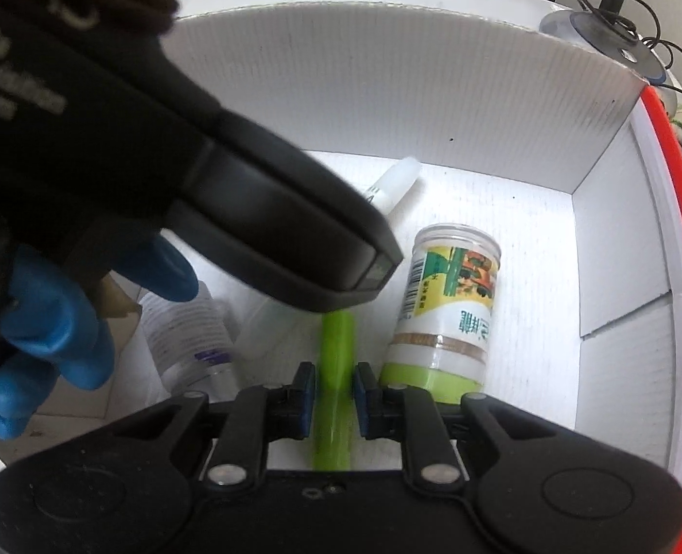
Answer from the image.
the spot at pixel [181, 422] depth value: 7.1cm
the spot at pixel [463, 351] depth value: 13.4cm
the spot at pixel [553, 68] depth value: 12.9cm
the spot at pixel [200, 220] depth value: 6.3cm
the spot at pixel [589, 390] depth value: 15.1cm
